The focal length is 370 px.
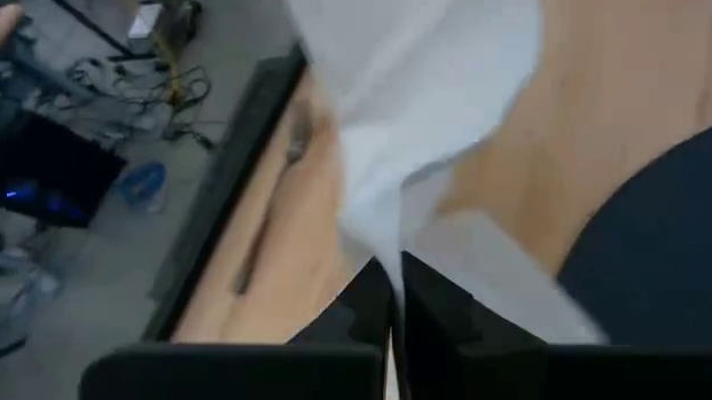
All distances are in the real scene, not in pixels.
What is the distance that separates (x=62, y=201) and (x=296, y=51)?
2151mm

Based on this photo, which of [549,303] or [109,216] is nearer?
[549,303]

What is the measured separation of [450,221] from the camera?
0.279 meters

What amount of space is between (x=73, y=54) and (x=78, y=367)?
8.453 ft

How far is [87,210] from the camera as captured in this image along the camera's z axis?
207.2cm

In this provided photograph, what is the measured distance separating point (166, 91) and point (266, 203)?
7.418 feet

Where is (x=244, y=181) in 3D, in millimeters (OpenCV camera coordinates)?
(-120, -20, 401)

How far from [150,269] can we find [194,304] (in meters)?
1.529

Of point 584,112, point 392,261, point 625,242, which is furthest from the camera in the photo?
point 584,112

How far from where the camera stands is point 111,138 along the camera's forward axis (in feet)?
7.211

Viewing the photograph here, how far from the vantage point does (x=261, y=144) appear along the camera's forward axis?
40.9cm

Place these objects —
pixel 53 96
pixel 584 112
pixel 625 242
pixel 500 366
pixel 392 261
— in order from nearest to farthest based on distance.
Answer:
pixel 500 366 → pixel 392 261 → pixel 625 242 → pixel 584 112 → pixel 53 96

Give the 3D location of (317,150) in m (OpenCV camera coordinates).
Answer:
(-0.040, -0.050, 0.378)

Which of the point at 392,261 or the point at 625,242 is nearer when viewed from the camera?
the point at 392,261

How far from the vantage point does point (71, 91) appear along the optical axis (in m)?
2.049

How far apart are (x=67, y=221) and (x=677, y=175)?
253.0 cm

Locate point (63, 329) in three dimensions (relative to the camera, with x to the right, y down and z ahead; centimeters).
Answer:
(-142.6, 63.1, 178.9)

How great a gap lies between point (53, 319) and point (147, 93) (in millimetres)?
1387

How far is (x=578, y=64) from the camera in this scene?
0.943 ft

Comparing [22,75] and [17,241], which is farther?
[17,241]

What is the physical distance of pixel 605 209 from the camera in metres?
0.235

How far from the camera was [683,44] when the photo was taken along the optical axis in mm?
258

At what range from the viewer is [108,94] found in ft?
7.669
